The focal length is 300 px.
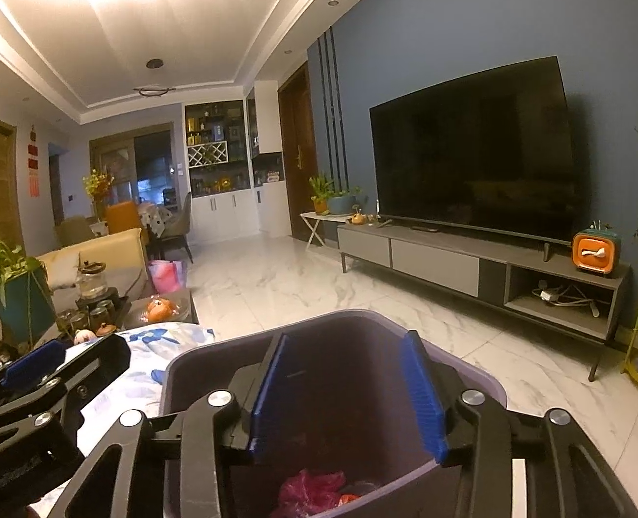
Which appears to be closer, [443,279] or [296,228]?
[443,279]

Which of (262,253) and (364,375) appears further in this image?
(262,253)

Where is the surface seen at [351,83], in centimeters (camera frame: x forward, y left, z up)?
(241.7, -26.4, 159.9)

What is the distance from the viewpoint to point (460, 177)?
146.7 cm

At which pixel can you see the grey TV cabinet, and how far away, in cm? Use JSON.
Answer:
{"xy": [483, 266], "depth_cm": 117.1}

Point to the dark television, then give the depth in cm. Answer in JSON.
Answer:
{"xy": [473, 153], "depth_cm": 134.3}

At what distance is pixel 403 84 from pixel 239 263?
7.792 ft

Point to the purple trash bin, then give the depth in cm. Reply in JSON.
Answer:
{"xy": [341, 442], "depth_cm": 34.7}

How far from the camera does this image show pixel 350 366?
0.335 meters

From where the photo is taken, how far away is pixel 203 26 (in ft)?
7.716

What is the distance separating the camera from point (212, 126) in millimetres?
4468

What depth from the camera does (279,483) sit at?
0.301m

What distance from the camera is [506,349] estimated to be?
3.501 feet

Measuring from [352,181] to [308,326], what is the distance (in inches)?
102.77

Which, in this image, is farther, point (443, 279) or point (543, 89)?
point (443, 279)

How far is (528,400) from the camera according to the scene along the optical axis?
0.760m

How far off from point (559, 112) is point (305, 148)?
3206mm

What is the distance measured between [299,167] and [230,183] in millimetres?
1409

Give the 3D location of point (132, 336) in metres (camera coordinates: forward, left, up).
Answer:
(0.386, 0.285, -0.113)

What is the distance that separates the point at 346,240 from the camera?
2.287 metres
